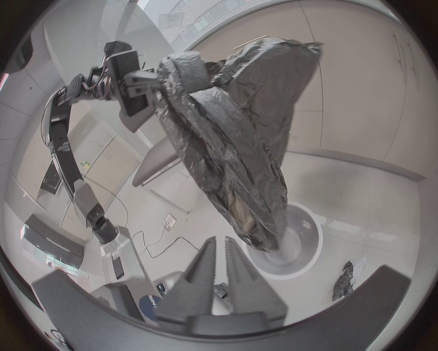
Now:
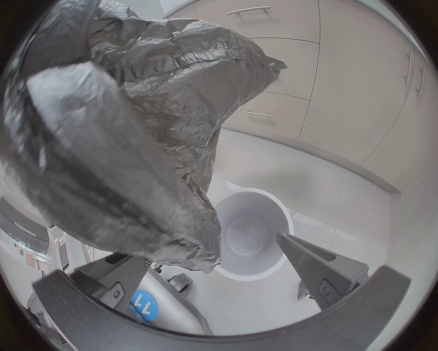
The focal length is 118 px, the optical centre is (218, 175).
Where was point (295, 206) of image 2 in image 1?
[326, 212]
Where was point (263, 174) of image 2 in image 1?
[293, 186]
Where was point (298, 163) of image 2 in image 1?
[325, 170]
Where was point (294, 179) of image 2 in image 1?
[323, 187]
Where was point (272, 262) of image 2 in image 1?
[307, 263]
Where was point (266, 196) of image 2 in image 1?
[297, 206]
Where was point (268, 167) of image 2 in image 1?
[297, 179]
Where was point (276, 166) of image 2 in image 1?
[304, 177]
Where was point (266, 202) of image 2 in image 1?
[297, 211]
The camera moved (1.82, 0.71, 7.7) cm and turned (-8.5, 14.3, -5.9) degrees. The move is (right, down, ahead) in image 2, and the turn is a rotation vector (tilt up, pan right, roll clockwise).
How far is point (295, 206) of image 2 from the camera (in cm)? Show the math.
In image 1: (326, 212)
Lens distortion: too large to triangulate
Depth by eye: about 47.6 cm
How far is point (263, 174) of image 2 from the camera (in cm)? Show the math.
In image 1: (293, 186)
Lens distortion: too large to triangulate
Depth by eye: about 59.5 cm
